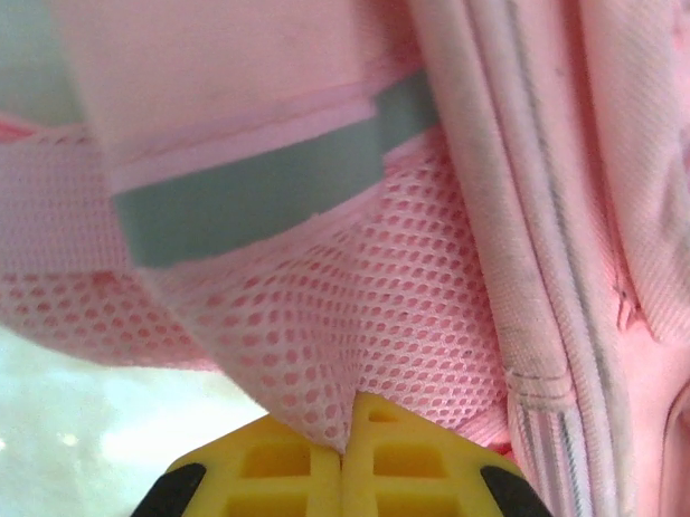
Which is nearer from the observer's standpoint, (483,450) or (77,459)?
(483,450)

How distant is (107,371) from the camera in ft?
0.37

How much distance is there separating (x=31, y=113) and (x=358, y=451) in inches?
3.91

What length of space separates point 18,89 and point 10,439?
8.5 cm

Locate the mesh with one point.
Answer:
(357, 310)

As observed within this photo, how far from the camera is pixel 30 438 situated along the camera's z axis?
0.11 metres

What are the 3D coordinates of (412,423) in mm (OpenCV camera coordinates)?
(12, 29, 77)

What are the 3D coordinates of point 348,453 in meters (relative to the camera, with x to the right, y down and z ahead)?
(0.001, 0.030, 0.067)

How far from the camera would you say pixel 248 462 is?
2.68 inches

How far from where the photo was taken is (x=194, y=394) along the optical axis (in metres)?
0.12

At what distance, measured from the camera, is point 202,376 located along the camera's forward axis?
0.12m

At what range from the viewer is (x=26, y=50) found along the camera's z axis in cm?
9.3

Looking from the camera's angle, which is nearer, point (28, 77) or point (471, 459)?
point (471, 459)

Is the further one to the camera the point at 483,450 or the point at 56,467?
the point at 56,467

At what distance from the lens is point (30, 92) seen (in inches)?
3.75

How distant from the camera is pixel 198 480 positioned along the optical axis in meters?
0.06

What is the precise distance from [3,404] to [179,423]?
4.3 centimetres

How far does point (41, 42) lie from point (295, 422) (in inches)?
3.81
